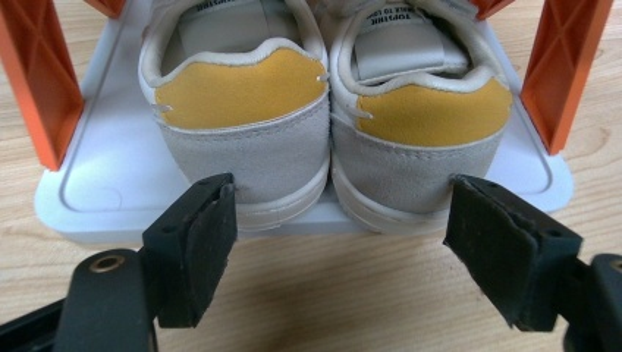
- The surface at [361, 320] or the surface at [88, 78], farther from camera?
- I think the surface at [88, 78].
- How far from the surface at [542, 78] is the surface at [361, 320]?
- roughly 150 millimeters
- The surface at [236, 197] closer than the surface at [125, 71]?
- Yes
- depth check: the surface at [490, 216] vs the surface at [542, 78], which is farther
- The surface at [542, 78] is the farther one.
